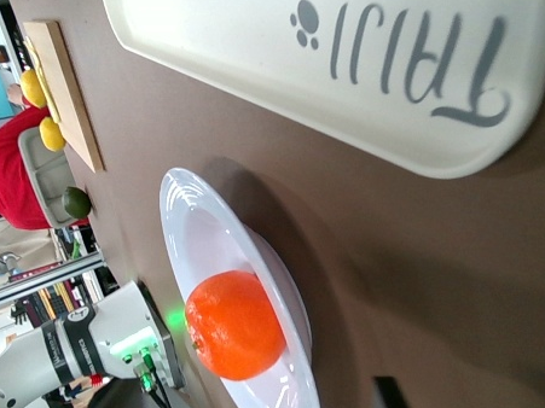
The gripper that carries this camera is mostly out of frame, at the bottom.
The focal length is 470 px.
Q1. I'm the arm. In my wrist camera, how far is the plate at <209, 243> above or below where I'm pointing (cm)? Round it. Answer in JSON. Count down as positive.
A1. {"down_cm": -2}

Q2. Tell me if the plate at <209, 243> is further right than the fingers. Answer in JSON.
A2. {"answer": false}

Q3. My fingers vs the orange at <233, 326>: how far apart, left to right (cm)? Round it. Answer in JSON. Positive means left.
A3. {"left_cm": 2}

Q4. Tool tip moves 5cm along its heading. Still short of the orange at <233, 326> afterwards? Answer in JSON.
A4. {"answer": true}

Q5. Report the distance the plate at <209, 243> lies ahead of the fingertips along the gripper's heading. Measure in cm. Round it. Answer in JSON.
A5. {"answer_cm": 20}

